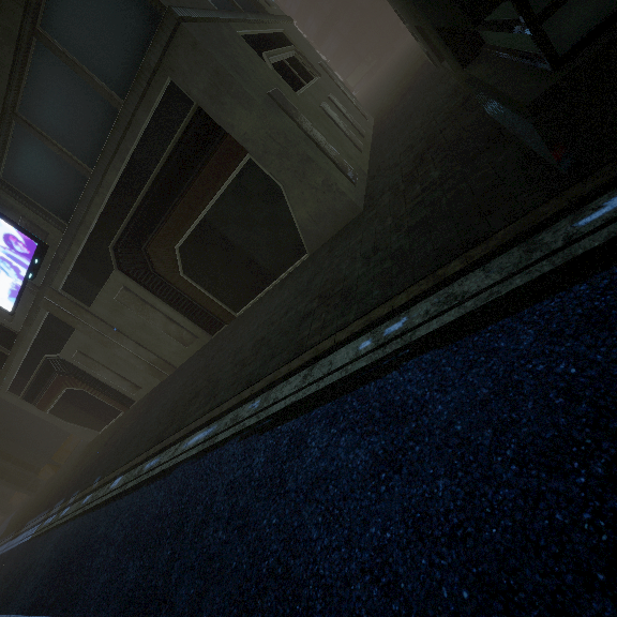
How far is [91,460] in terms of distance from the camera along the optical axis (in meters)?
17.7

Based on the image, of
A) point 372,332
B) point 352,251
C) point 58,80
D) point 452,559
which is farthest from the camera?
point 58,80

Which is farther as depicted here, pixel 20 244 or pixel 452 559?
pixel 20 244

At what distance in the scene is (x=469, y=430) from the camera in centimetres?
310

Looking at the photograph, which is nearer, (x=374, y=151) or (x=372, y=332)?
(x=372, y=332)

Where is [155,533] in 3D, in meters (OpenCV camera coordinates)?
(-2.91, 4.29, 6.64)

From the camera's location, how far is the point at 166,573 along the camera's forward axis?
546cm

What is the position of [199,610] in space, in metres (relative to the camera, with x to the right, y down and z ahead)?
(-1.35, 3.73, 4.34)

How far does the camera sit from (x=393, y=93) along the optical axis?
62.1ft

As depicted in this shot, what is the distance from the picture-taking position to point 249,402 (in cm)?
730

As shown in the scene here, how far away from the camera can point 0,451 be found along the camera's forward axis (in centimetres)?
2665

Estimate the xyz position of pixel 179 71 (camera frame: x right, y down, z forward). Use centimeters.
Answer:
(-309, -568, 805)

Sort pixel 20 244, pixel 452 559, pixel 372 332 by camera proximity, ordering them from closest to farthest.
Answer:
pixel 452 559, pixel 372 332, pixel 20 244

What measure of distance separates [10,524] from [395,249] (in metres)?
38.9

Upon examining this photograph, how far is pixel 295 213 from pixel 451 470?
27.0ft

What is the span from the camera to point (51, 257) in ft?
41.7

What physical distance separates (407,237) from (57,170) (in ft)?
36.1

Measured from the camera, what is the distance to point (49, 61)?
8.60m

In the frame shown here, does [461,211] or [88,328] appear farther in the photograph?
[88,328]

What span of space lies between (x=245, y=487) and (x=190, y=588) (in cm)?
137

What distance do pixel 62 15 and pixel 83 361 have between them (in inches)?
550

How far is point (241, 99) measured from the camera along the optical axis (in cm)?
820

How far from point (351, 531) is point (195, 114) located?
31.1 ft
